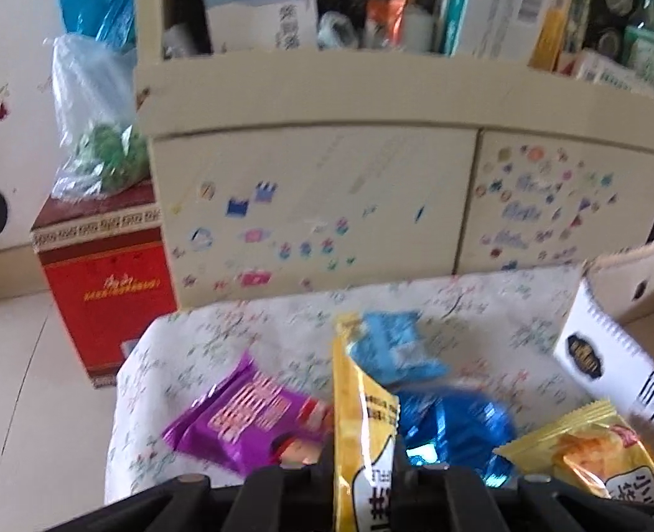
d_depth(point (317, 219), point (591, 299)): 10.7cm
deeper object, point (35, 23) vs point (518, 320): point (35, 23)
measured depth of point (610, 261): 30.3cm
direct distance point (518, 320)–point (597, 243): 17.3cm
